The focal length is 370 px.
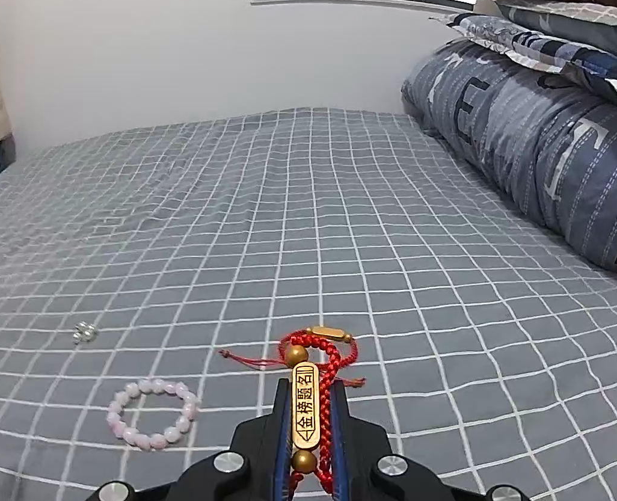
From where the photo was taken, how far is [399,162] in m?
0.816

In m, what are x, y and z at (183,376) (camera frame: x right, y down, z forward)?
(-0.106, 0.103, 0.284)

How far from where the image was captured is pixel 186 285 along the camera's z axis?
41.6 centimetres

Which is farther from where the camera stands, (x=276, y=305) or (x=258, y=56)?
(x=258, y=56)

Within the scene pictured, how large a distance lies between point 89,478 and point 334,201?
553mm

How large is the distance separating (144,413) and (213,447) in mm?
68

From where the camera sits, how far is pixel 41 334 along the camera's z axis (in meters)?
0.335

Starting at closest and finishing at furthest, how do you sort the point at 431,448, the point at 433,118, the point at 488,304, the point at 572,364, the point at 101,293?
1. the point at 431,448
2. the point at 572,364
3. the point at 488,304
4. the point at 101,293
5. the point at 433,118

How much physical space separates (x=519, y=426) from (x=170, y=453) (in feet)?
0.851

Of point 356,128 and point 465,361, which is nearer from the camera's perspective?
point 465,361

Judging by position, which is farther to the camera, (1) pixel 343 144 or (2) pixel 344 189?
(1) pixel 343 144

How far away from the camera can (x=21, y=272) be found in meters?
0.468

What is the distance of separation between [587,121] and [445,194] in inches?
12.52

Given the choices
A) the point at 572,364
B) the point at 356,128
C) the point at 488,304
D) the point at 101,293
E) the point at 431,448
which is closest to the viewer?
the point at 431,448

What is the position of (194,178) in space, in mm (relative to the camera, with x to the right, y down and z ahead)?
(-250, -163, 786)

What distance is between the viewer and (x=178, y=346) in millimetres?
320

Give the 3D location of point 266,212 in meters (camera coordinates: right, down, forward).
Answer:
(-0.069, -0.064, 0.613)

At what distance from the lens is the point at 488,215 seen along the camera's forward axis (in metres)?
0.601

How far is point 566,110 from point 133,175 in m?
0.915

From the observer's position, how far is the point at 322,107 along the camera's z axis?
1088mm

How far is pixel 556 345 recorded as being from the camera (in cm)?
28.6

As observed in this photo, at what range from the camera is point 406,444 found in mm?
223

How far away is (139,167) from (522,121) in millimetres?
858
